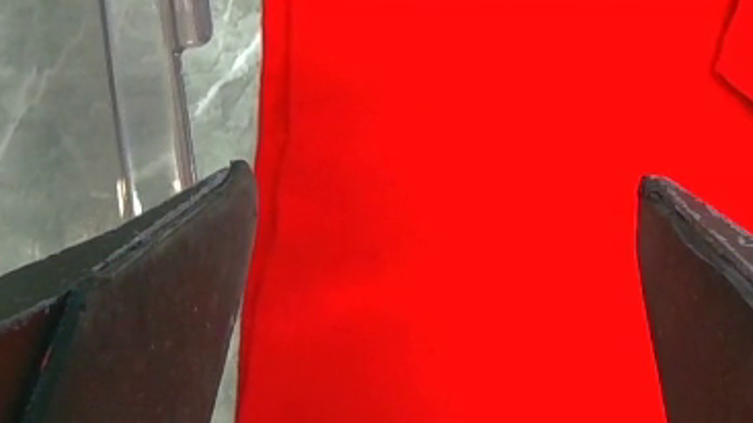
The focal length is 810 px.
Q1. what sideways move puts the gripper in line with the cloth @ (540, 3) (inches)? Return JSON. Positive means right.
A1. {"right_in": 1.4}

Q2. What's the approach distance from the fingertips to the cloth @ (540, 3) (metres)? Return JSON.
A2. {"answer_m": 0.207}

